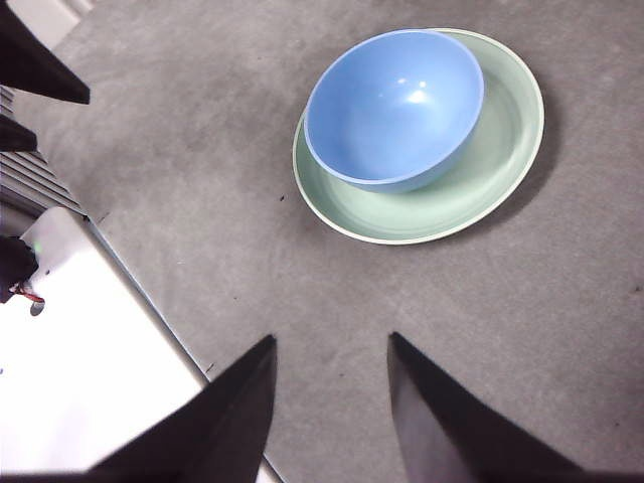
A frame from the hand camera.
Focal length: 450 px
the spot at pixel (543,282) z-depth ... 31 cm.
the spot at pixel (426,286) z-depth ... 34 cm.
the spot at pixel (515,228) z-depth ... 33 cm.
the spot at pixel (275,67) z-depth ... 48 cm.
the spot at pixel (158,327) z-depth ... 40 cm.
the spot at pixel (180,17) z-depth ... 57 cm.
